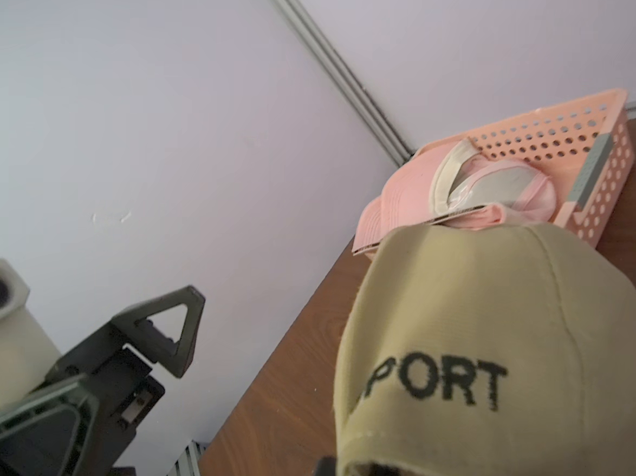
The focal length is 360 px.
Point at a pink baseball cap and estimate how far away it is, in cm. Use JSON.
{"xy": [463, 191], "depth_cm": 47.4}
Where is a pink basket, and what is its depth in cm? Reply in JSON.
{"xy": [571, 139], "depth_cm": 43.4}
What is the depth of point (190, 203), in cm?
64.4
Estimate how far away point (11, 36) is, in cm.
50.0
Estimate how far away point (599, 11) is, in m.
0.405
